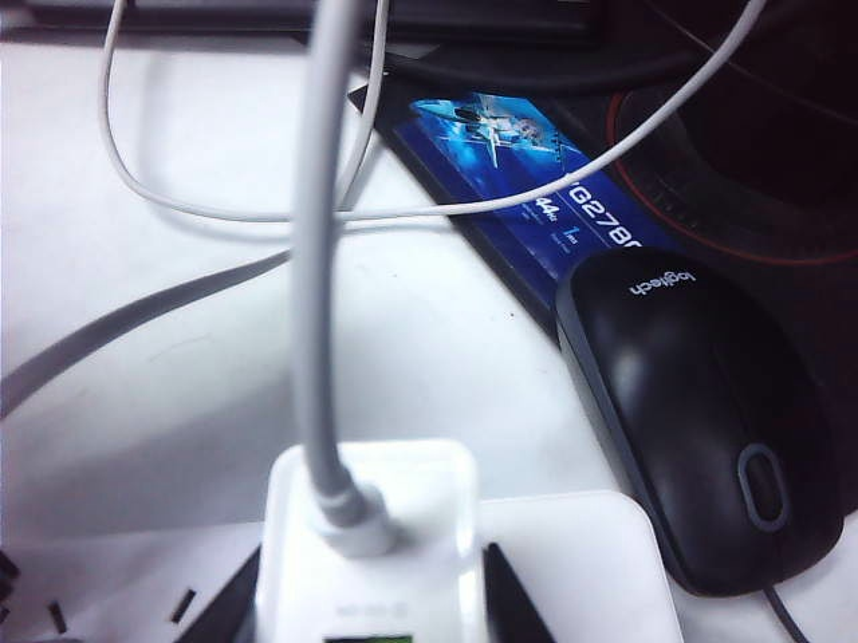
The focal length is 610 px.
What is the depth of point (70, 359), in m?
0.190
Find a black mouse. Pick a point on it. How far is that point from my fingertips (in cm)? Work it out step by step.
Where the fingertips would meet: pixel (379, 556), depth: about 9.6 cm
Black mouse: pixel (711, 414), depth: about 15.0 cm
Ahead = object depth - fingertip depth = 15.0 - 9.6 = 5.4 cm
Right of the fingertips: about 7.6 cm
Down from the fingertips: about -1.4 cm
Total distance = sqrt(ahead^2 + right^2 + down^2) = sqrt(5.4^2 + 7.6^2 + (-1.4)^2) = 9.4 cm
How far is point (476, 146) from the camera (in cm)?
22.2
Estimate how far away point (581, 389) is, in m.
0.172
